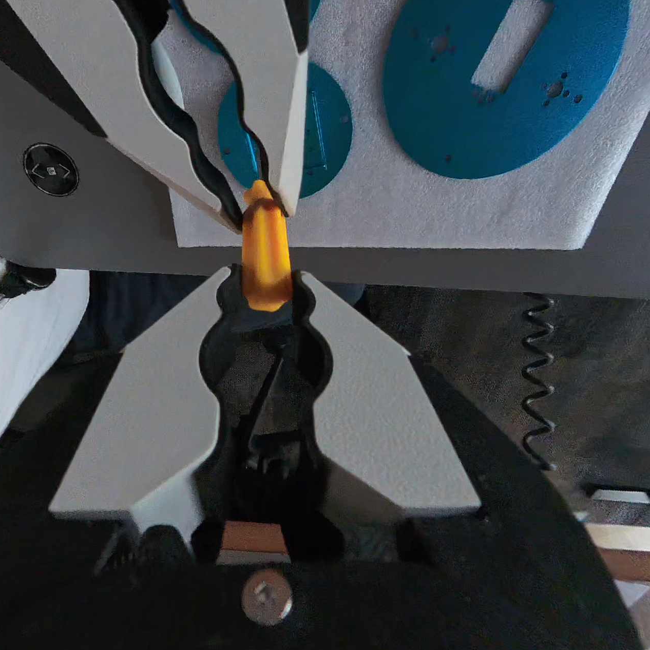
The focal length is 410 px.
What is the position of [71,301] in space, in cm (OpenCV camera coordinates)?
(-24.6, -2.3, 36.7)

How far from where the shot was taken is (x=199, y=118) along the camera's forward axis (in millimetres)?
231

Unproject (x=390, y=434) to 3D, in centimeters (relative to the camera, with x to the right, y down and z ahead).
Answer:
(1.1, 2.0, 7.9)

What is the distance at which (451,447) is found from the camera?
0.078m

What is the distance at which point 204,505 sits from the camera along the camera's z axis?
7.3cm

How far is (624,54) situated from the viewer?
0.234 metres

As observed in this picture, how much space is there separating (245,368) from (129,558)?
4.359ft

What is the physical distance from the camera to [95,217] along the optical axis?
0.873ft

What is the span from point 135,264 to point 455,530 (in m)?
0.289

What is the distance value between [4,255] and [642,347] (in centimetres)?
161.0

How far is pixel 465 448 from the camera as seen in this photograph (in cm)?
7.8

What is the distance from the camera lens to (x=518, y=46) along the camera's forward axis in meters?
0.226

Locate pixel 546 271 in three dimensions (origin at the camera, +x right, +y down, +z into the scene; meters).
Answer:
(0.156, -0.040, 0.324)

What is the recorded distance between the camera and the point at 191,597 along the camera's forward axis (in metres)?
0.050

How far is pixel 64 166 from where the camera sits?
0.243 meters

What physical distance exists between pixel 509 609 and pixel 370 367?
48mm
